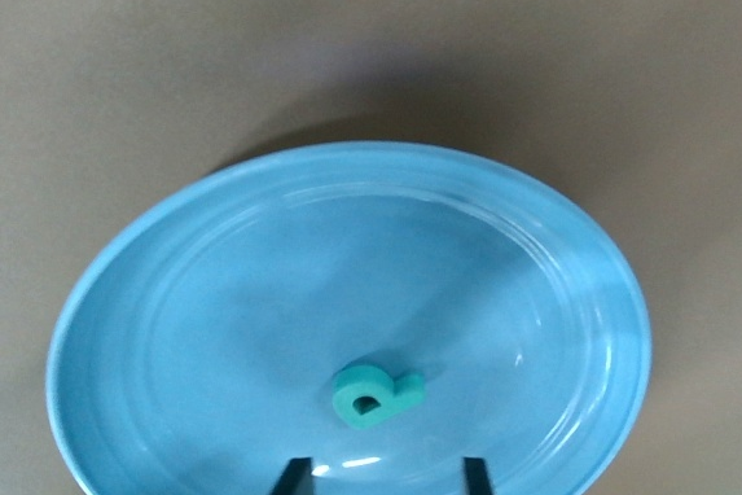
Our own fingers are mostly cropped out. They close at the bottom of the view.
(1) In order to align with the blue plate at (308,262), should the arm translate left or right? Use a full sentence.
Solution: For alignment with the blue plate, the direction of travel is left.
(2) Which way in the onboard image, up or down, gets the tool pointing at the blue plate? Use a full sentence.
Solution: Aiming the end effector at the blue plate requires, in the camera image, a move up.
(3) i need the depth for the blue plate
Tell me briefly.
Solution: The camera is separated from the blue plate by 6.1in.
